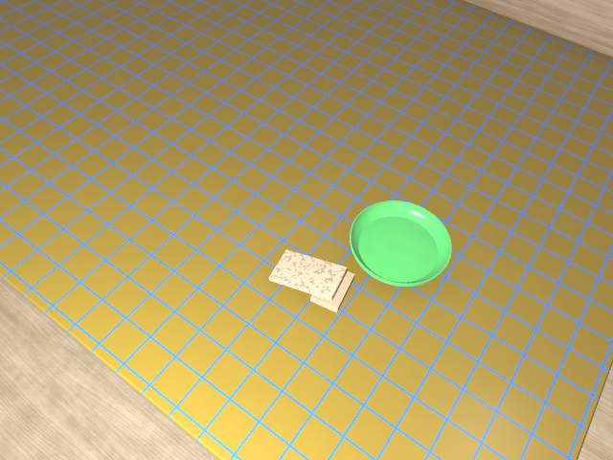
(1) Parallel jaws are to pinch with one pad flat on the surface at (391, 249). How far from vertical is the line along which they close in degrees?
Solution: 0
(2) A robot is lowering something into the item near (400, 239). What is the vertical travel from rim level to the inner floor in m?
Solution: 0.016
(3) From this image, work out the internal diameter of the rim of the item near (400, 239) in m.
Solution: 0.116
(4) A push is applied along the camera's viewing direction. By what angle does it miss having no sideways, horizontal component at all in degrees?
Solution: 36
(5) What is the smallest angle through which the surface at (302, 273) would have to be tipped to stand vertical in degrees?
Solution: 78
